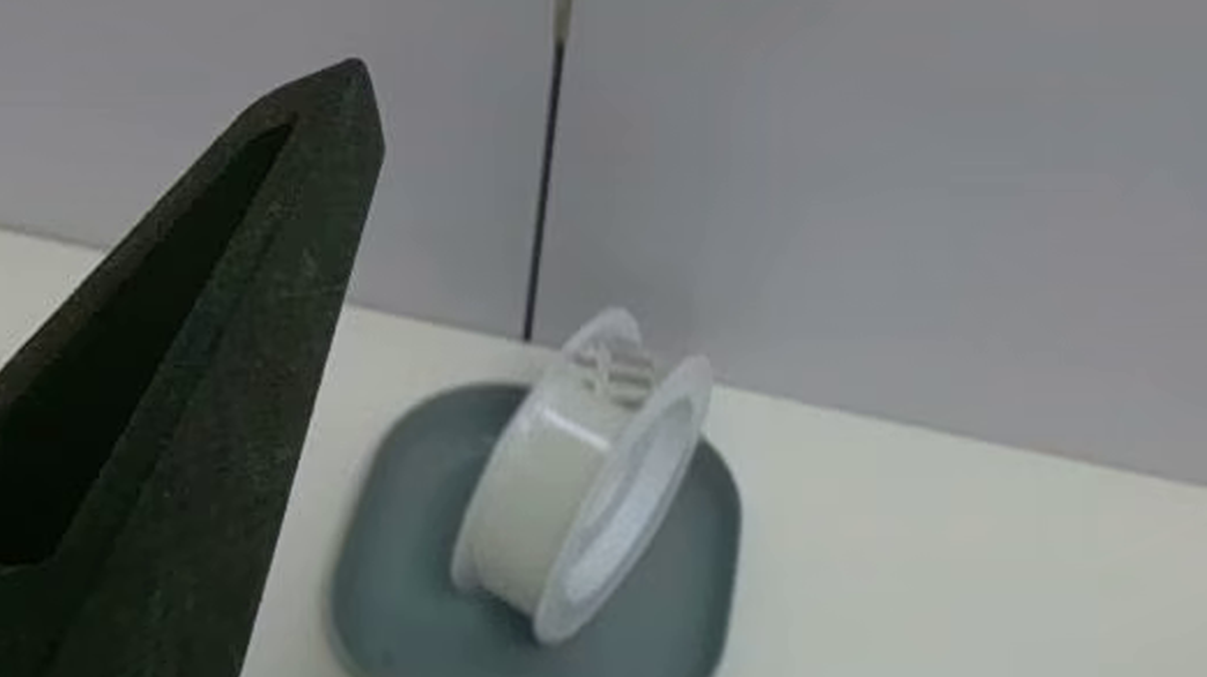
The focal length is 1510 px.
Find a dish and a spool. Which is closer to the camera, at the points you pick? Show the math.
Dish: at (433, 627), depth: about 52.0 cm
Spool: at (576, 477), depth: about 46.1 cm
Comparison: 46.1 < 52.0
Answer: spool
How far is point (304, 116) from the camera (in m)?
0.108
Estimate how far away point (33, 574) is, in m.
0.071
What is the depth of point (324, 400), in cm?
58.5
